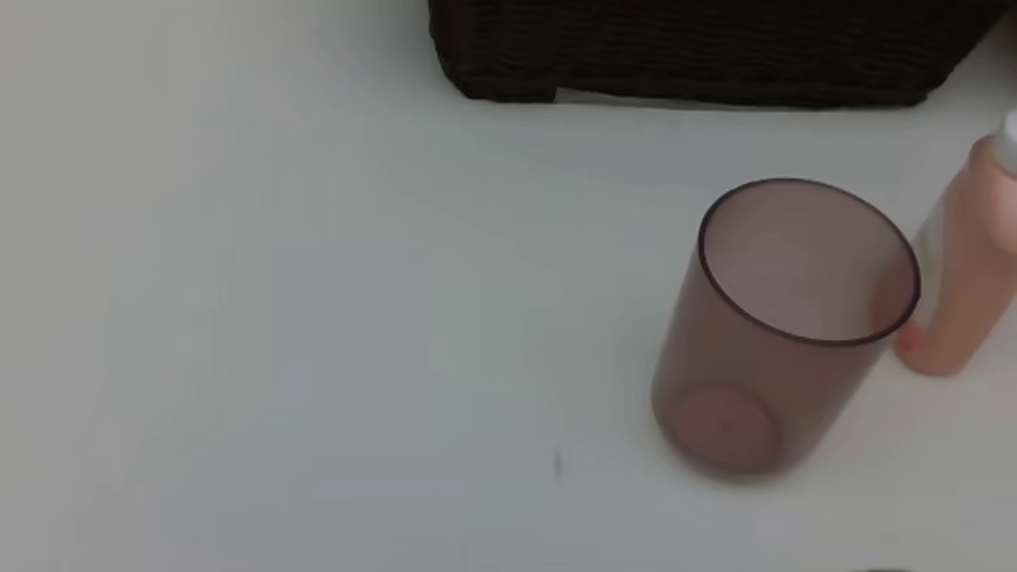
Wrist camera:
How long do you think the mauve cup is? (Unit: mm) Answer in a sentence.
I'd put the mauve cup at 114 mm.
